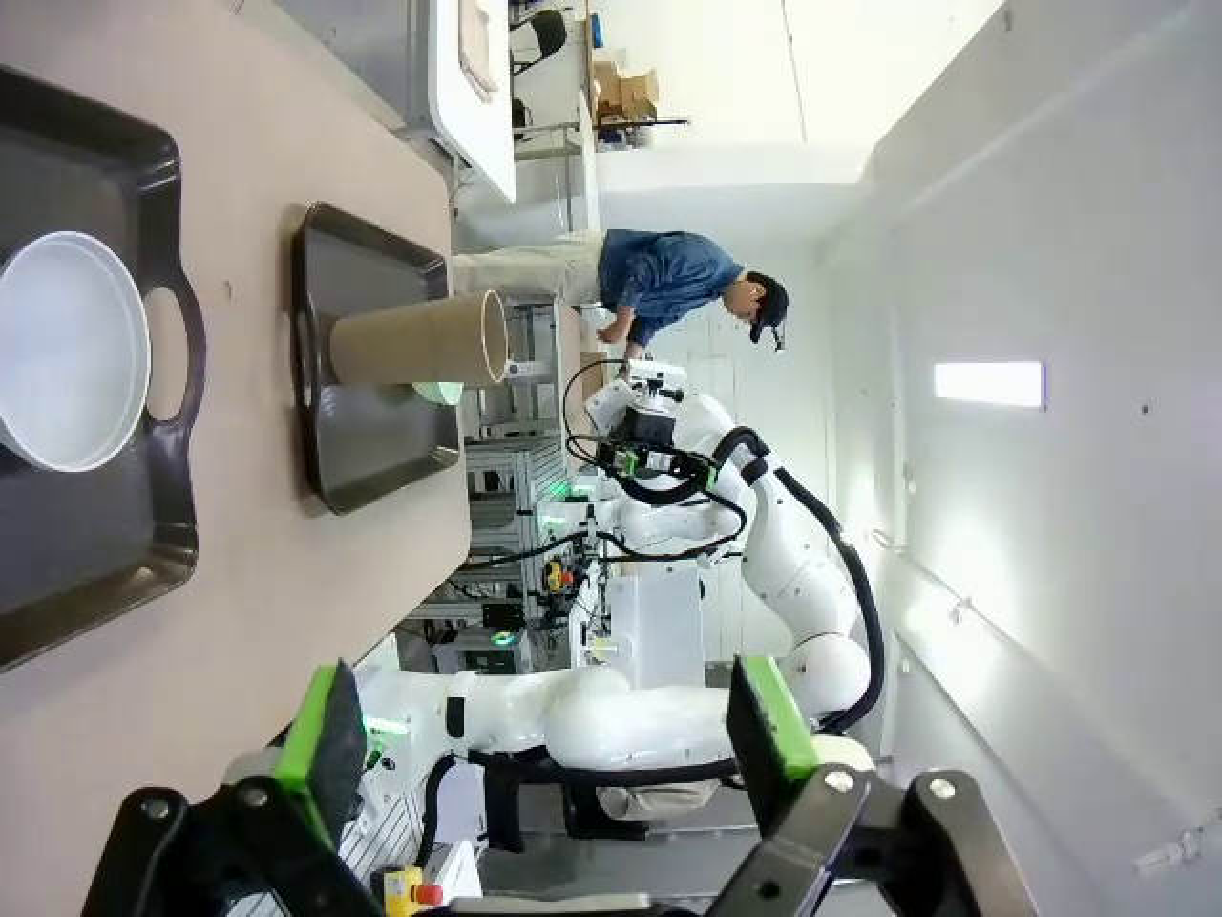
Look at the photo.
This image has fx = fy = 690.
After the wrist spins the camera 180 degrees about its viewing axis, where does the white bowl at column 73, row 325 appear, left or right? -> right
Someone sharing the camera's viewpoint is told to glance toward the white bowl at column 73, row 325. With 12 o'clock straight ahead, should they glance nearer 9 o'clock or 3 o'clock? -> 9 o'clock
